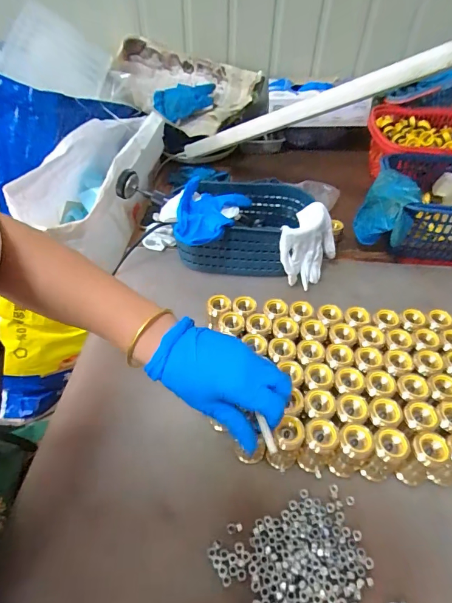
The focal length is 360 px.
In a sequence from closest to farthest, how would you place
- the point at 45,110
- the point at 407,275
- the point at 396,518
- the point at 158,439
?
the point at 396,518 < the point at 158,439 < the point at 407,275 < the point at 45,110

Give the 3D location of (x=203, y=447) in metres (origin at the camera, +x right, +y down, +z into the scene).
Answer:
(-0.025, 0.159, 0.390)

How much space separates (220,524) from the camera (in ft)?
1.10

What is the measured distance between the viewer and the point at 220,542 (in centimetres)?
32.4

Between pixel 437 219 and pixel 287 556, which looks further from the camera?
pixel 437 219

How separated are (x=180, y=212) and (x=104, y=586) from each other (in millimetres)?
435

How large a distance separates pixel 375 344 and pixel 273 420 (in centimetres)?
17.6

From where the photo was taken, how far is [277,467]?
37.2 centimetres

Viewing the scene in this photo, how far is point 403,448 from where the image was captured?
330mm

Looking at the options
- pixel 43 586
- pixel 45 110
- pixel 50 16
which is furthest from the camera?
pixel 50 16

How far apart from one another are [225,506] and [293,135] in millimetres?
771

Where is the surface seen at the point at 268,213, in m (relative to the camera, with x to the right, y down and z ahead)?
(0.075, -0.156, 0.639)

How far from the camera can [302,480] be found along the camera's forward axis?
0.36 metres

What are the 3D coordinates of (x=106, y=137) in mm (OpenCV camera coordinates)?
(-227, -311, 687)

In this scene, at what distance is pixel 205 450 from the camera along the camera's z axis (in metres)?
0.39

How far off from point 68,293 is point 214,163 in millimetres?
654

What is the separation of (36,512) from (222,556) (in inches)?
6.92

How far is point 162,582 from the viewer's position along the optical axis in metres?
0.31

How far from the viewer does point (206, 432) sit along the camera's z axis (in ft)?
1.32

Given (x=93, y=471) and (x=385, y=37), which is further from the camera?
(x=385, y=37)

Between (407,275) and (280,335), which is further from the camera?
(407,275)

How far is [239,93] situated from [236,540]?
88.1 cm

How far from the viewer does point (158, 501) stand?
351 millimetres
